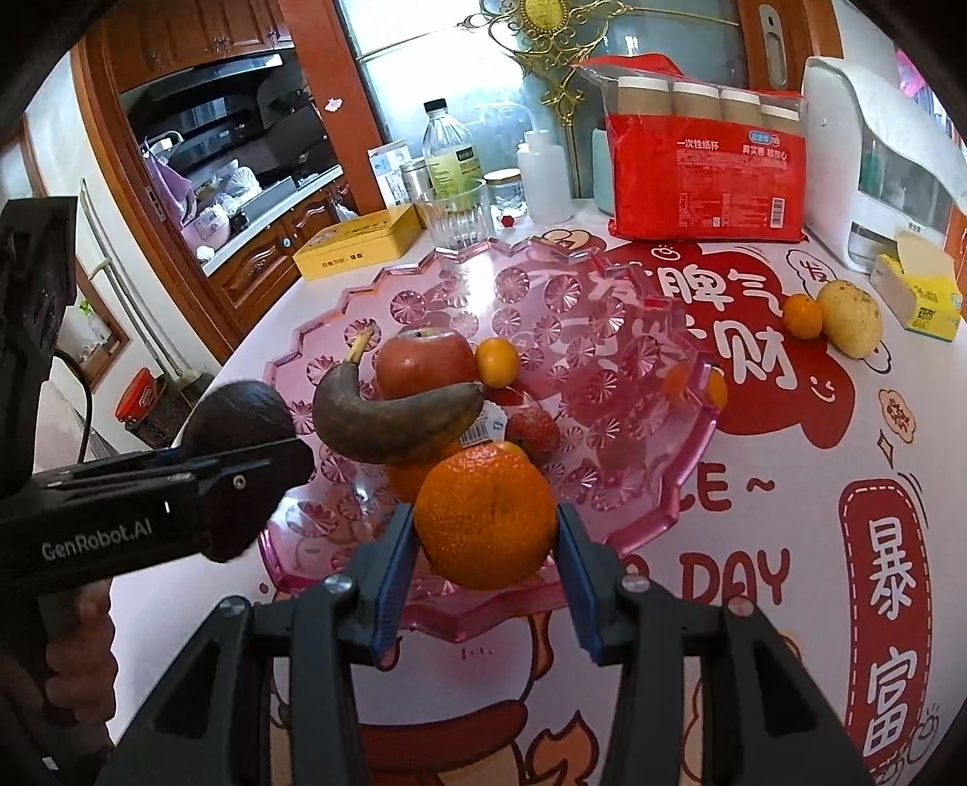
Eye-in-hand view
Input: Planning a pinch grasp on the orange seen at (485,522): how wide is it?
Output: The orange seen at (485,522): about 3.9 centimetres.
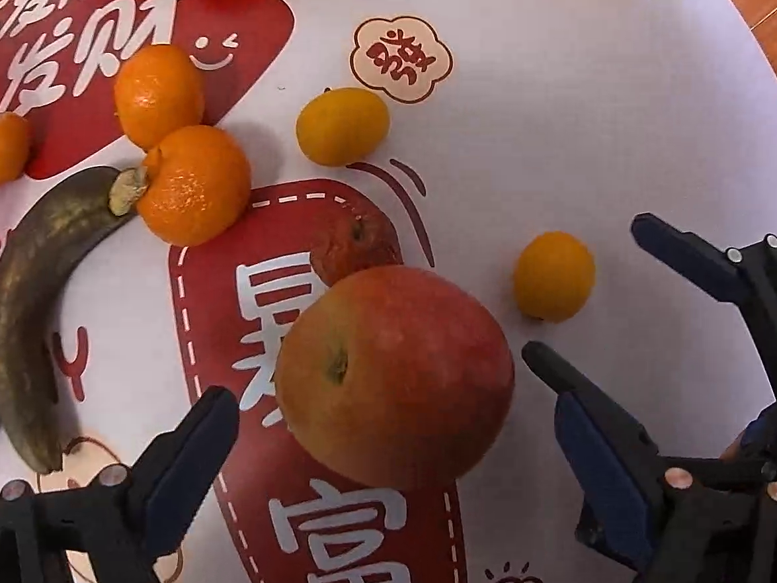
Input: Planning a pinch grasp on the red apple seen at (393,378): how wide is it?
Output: The red apple seen at (393,378): about 6.6 centimetres.
